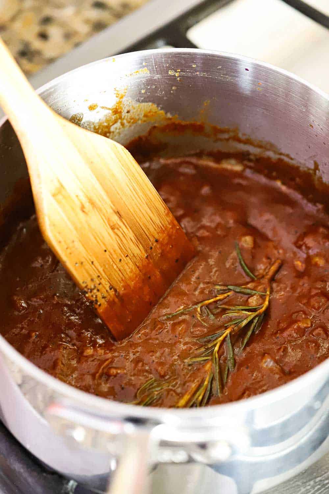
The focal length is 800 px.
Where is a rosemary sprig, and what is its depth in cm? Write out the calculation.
Pixel: (218, 339)
Edge pixels: (150, 404), (275, 260)
Size in pixels = sqrt((275 - 150)^2 + (404 - 260)^2) = 191 px
Physical size: about 8.5 cm
Distance = focal length * physical size / size in pixels = 800 * 8.5 / 191 = 35.6 cm
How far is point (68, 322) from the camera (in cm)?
37.7
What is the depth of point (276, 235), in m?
0.41
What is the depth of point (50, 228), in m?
0.34
